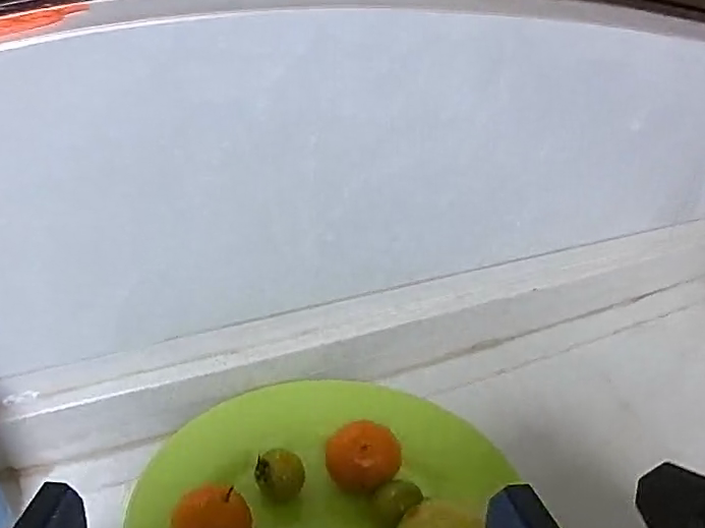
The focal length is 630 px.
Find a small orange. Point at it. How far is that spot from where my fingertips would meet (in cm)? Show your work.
Where the fingertips would meet: at (284, 490), depth ≈ 13.1 cm
Small orange: at (363, 451), depth ≈ 33.5 cm
Forward = object depth - fingertip depth = 33.5 - 13.1 = 20.4 cm
Right of the fingertips ≈ 4.3 cm
Down from the fingertips ≈ 3.2 cm
Straight-line distance = √(forward² + right² + down²) = √(20.4² + 4.3² + 3.2²) = 21.1 cm
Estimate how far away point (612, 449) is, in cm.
37.9
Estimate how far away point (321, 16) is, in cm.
29.3
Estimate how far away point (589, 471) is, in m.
0.366
